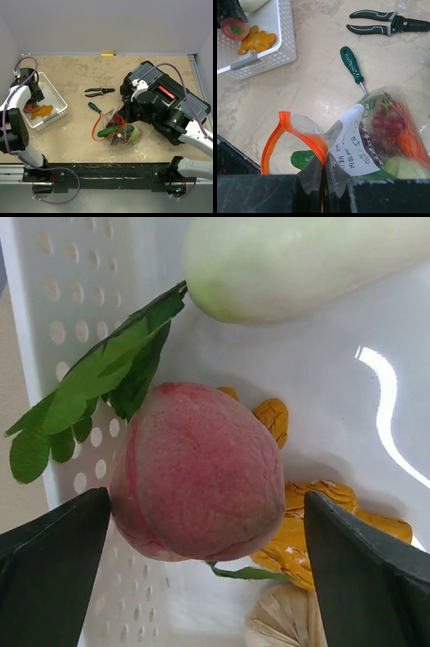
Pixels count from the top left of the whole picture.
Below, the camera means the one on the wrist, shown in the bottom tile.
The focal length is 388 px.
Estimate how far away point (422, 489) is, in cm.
19.7
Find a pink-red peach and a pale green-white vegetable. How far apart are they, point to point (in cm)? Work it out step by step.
Pink-red peach: at (198, 473), depth: about 13.0 cm
Pale green-white vegetable: at (306, 261), depth: about 13.9 cm
Difference across the image: about 8.5 cm
Depth difference = 13.9 - 13.0 = 0.9 cm
Straight-line distance = sqrt(difference across the image^2 + depth difference^2) = sqrt(8.5^2 + 0.9^2) = 8.5 cm
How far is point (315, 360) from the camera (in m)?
0.191
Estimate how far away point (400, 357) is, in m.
0.183
